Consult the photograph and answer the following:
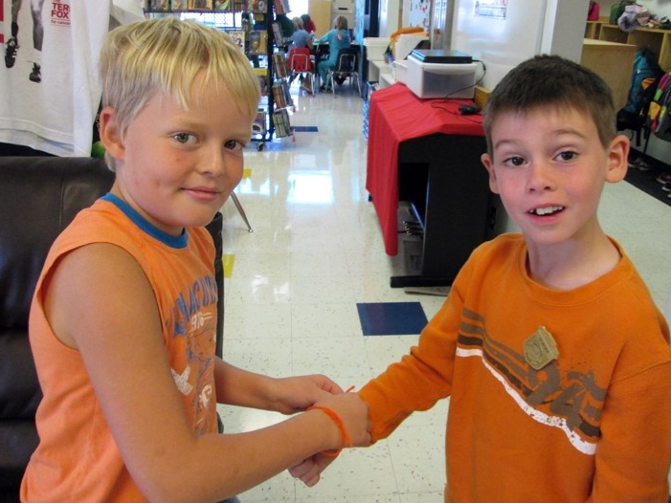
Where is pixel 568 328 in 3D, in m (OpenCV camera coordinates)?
(0.35, 0.11, 0.85)

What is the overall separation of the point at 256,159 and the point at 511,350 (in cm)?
502

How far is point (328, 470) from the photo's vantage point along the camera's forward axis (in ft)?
6.13

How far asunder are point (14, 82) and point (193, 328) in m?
1.02

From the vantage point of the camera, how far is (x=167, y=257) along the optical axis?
84cm

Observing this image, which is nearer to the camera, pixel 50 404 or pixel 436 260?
pixel 50 404

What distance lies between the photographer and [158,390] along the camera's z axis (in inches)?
29.0

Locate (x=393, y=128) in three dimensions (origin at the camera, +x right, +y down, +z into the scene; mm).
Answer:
(320, -674, 3120)

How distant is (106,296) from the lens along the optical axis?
0.72 m

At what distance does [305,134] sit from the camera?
6.81 metres

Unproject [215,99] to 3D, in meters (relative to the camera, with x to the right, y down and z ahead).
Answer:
(-0.16, -0.21, 0.78)

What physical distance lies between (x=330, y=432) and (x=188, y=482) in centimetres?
30

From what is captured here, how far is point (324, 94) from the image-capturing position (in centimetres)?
1004

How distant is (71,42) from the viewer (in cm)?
149

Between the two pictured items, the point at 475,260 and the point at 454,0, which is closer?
the point at 475,260

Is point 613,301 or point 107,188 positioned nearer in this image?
point 613,301

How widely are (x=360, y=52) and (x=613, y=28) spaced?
4.67 meters

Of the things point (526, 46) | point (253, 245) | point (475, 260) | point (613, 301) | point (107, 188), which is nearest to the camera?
point (613, 301)

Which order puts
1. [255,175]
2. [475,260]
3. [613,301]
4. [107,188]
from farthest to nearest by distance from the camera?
[255,175] > [107,188] > [475,260] > [613,301]

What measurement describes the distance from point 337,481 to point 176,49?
148 cm

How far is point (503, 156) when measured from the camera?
2.88ft

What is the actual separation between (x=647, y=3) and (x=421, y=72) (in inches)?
145

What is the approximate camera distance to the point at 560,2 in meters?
2.38
